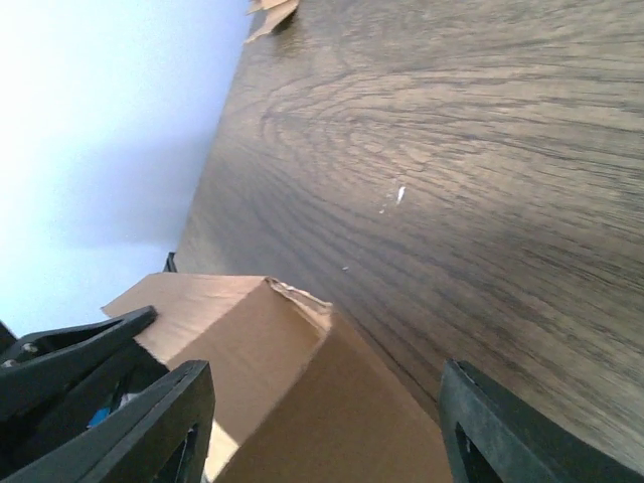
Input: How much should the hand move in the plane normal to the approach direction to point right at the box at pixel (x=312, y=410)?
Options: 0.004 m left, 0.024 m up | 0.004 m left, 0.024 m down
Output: 0.004 m left, 0.024 m down
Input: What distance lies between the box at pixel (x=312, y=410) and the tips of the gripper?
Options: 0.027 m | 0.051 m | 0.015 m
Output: 0.027 m
